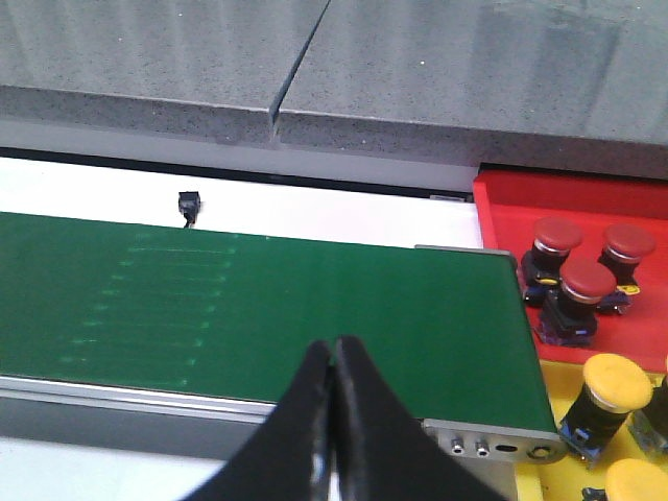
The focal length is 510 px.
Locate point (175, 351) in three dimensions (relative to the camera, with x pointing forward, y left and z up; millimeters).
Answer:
(322, 97, -70)

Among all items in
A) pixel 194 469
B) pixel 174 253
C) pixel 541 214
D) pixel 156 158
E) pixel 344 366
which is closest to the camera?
pixel 344 366

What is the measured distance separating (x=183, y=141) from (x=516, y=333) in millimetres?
407

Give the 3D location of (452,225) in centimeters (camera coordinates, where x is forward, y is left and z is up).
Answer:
(54.1, -12.8, 1.3)

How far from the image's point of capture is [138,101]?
1.755 ft

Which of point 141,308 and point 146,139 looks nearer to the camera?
point 141,308

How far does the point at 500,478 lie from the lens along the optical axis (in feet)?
1.049

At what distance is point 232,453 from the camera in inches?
13.15

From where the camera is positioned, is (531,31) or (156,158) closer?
(156,158)

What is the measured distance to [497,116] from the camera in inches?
20.89

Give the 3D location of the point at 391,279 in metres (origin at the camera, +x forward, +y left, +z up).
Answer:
(0.377, -0.045, -0.030)

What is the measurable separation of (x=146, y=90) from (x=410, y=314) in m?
0.377

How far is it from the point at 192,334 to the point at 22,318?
0.113 m

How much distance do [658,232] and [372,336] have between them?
380mm

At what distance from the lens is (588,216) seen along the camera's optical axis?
1.828 feet

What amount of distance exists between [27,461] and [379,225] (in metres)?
0.356

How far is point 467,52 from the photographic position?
0.670 meters

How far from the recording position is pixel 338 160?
56.8cm

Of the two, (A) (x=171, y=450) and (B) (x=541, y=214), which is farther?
(B) (x=541, y=214)

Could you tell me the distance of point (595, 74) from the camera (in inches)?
24.78

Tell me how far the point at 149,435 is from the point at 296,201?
298 mm

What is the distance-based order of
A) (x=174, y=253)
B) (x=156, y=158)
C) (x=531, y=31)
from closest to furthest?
(x=174, y=253), (x=156, y=158), (x=531, y=31)

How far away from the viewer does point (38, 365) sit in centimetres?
31.2
